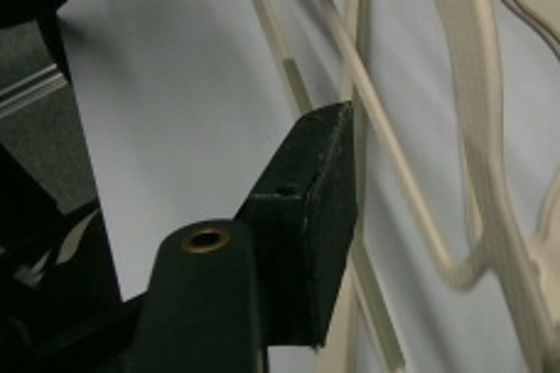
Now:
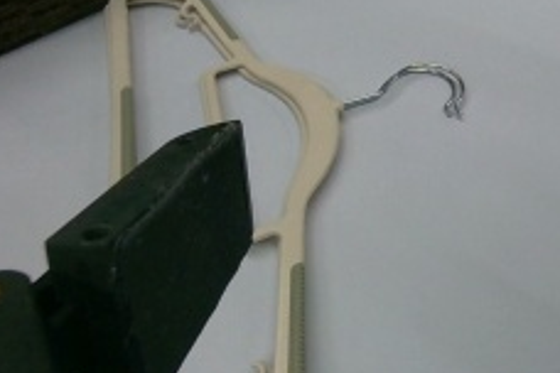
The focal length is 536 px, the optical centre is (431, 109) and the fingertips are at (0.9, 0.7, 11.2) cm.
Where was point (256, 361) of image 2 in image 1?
out of view
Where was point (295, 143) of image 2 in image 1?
out of view
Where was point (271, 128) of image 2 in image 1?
[534, 87]
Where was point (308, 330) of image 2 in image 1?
out of view
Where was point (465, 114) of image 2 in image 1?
out of view
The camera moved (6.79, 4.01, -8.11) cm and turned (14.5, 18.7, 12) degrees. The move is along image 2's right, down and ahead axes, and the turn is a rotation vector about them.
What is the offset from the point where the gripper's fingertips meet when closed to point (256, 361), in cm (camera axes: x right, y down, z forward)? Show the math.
In image 1: out of view, so can't triangulate
Depth by eye ≈ 22.1 cm
Right of the camera = (x - centre x) · depth / focal length = (256 - 431) · 22.1 / 536 = -7.2 cm
Down from the camera = (y - centre y) · depth / focal length = (361 - 109) · 22.1 / 536 = 10.4 cm
From the fingertips = (right, down, depth) - fingertips = (-7.2, 10.4, 22.1) - (0.9, 0.7, 11.2) = (-8.1, 9.7, 10.9) cm
Is that point where the fingertips would close? no
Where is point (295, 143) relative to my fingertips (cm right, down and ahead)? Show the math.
In image 1: out of view, so can't triangulate
Depth by eye ≈ 31.5 cm
Right of the camera = (x - centre x) · depth / focal length = (295 - 431) · 31.5 / 536 = -8.0 cm
Down from the camera = (y - centre y) · depth / focal length = (143 - 109) · 31.5 / 536 = 2.0 cm
From the fingertips = (right, down, depth) - fingertips = (-8.0, 2.0, 31.5) - (0.9, 0.7, 11.2) = (-8.9, 1.3, 20.3) cm
Is that point where the fingertips would close? no
